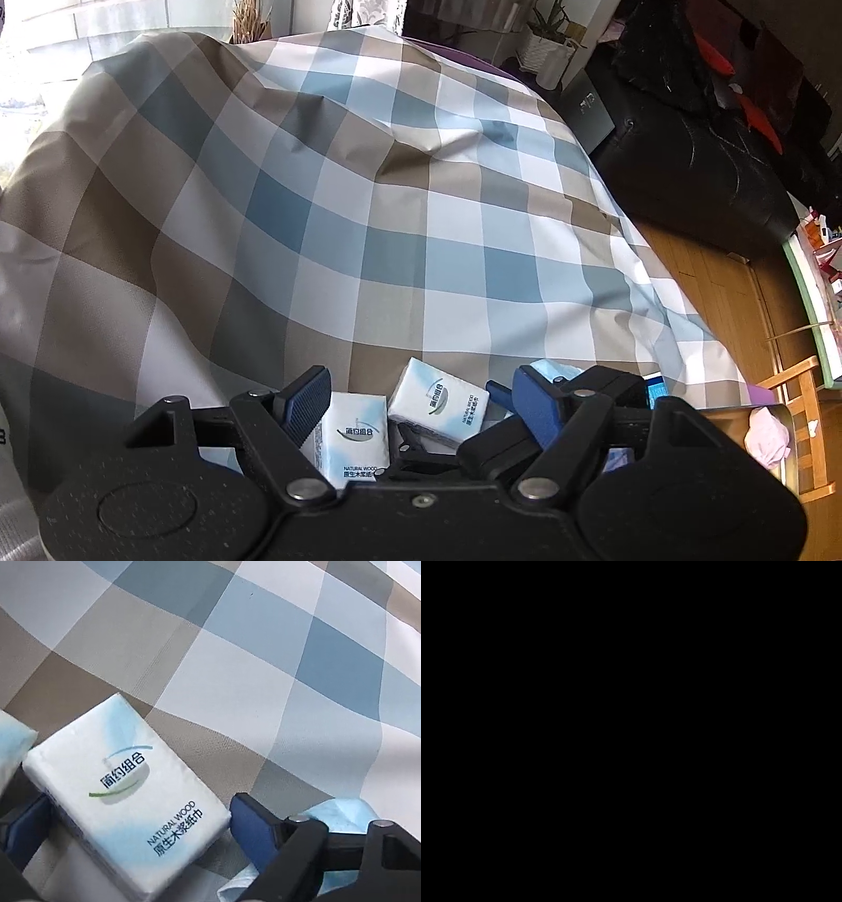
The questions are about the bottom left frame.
pixel (x=166, y=786) distance to camera: 132 mm
line length the checked bedspread at (x=133, y=572) to the crumpled light-blue cloth at (x=340, y=815): 186 mm
front-most of pixel (x=418, y=869), the crumpled light-blue cloth at (x=340, y=815): pixel (x=418, y=869)
the checked bedspread at (x=133, y=572) camera range: 227 mm
depth reading for pixel (x=35, y=779): 124 mm
pixel (x=418, y=869) distance from pixel (x=166, y=786): 87 mm
